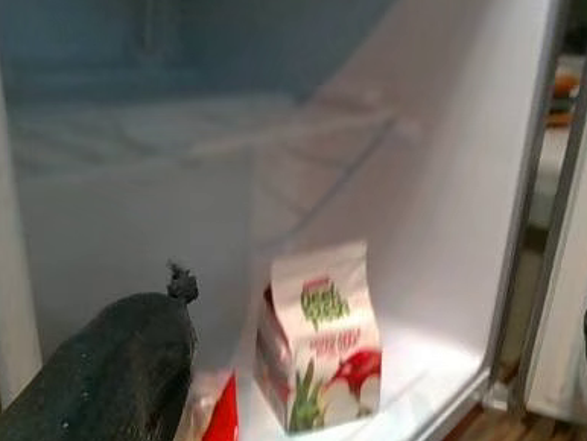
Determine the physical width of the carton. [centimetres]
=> 8.4 centimeters
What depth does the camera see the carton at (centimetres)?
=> 38.6 centimeters
